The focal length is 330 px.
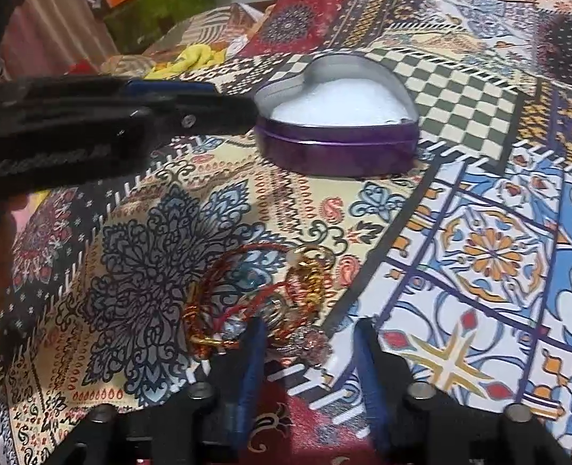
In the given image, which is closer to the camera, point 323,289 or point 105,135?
point 105,135

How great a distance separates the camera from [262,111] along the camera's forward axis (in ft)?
0.632

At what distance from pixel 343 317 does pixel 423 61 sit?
0.233 metres

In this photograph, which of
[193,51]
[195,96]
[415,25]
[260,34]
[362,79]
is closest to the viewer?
[195,96]

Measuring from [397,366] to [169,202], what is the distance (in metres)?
0.175

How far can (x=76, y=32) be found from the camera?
4.214 feet

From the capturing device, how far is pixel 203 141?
250mm

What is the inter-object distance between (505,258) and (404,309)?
63 millimetres

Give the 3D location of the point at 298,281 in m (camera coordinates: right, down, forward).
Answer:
(0.005, 0.022, 0.147)

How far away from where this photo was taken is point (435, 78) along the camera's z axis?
8.97 inches

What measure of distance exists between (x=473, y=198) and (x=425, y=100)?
9.7cm

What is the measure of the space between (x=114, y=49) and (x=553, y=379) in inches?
82.80

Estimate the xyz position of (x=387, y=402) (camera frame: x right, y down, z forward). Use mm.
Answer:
(26, 43, 73)

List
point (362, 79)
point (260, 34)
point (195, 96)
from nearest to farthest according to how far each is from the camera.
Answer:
point (195, 96) < point (362, 79) < point (260, 34)

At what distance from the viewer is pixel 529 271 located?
0.129 meters

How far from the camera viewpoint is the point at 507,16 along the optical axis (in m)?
0.418

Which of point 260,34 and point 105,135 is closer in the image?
point 105,135

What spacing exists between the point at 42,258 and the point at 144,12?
1.546 meters

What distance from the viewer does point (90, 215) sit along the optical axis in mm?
214

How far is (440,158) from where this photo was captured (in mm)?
186

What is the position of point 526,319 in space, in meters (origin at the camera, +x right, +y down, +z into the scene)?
(0.106, 0.037, 0.113)

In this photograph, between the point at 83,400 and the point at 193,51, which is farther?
the point at 193,51

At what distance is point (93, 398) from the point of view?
0.130m
